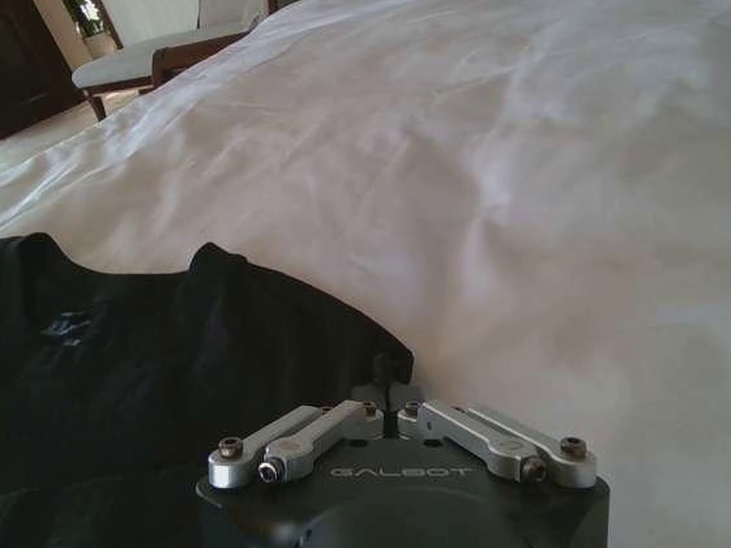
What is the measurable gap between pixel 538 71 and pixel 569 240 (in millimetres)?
239

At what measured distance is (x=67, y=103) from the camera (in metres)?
4.391

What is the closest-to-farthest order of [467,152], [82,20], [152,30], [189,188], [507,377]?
[507,377], [467,152], [189,188], [152,30], [82,20]

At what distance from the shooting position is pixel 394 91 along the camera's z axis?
1.646 feet

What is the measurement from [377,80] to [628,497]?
48.2 centimetres

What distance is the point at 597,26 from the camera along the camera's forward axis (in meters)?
0.480

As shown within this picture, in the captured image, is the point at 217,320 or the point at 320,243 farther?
the point at 320,243

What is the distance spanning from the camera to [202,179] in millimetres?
442

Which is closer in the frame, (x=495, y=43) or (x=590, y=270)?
(x=590, y=270)

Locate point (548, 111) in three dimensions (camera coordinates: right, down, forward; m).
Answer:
(0.133, -0.118, 0.373)

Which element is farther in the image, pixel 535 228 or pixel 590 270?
pixel 535 228

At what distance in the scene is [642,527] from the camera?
15.7cm

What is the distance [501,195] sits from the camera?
1.028 ft

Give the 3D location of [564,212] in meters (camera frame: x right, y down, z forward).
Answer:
(0.110, -0.034, 0.283)

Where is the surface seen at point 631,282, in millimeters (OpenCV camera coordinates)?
(121, 4, 234)

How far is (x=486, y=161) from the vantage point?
34.9 centimetres

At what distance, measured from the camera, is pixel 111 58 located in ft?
10.844

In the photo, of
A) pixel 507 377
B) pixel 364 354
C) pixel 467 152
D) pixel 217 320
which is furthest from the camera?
pixel 467 152

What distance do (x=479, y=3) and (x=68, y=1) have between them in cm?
493.3

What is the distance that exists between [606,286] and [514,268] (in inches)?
1.76

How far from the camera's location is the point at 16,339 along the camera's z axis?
309mm

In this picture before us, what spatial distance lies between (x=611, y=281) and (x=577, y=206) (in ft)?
0.197

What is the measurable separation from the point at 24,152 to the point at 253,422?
160.73 inches
